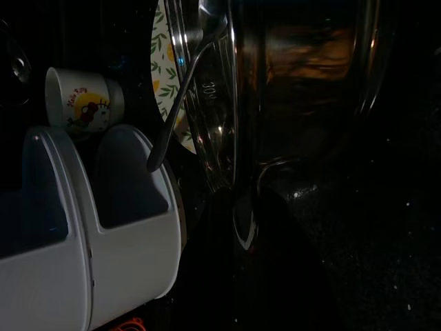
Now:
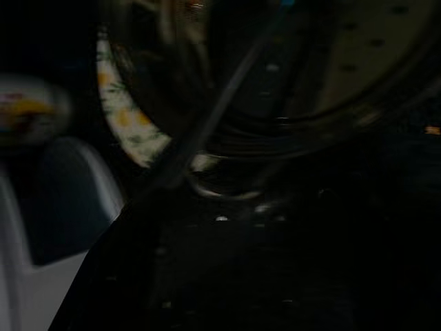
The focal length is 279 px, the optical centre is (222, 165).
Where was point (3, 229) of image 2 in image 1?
[84, 197]
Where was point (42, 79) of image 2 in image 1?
[100, 75]
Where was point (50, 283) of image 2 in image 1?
[119, 242]
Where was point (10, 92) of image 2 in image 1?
[77, 87]
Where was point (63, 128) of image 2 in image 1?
[117, 117]
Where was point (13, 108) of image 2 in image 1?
[79, 101]
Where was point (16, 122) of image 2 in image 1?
[81, 112]
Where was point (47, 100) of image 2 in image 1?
[104, 92]
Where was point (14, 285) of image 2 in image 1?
[95, 240]
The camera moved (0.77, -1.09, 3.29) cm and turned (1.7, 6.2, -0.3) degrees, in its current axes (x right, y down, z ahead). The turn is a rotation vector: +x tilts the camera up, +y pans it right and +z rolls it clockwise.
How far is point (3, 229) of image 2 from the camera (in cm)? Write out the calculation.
In image 1: (84, 197)
Lens distortion: small
With the camera's turn undone = (84, 197) rotated by (-1.7, -6.2, 0.3) degrees = (43, 207)
Shift in x = 43 - 3 = 40 px
Pixels from centre = 43 - 222 = -179 px
Depth = (focal length * move right - pixels from centre * move ahead) / shift = (279 * 0.77 - (-179) * 3.29) / 40 = (214.83 - (-588.91)) / 40 = 803.74 / 40 = 20.1 cm
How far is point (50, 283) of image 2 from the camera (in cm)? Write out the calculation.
In image 1: (119, 242)
Lens distortion: small
With the camera's turn undone = (119, 242) rotated by (-1.7, -6.2, 0.3) degrees = (82, 254)
Shift in x = 82 - 50 = 32 px
Pixels from centre = 82 - 222 = -140 px
Depth = (focal length * move right - pixels from centre * move ahead) / shift = (279 * 0.77 - (-140) * 3.29) / 32 = (214.83 - (-460.6)) / 32 = 675.43 / 32 = 21.1 cm
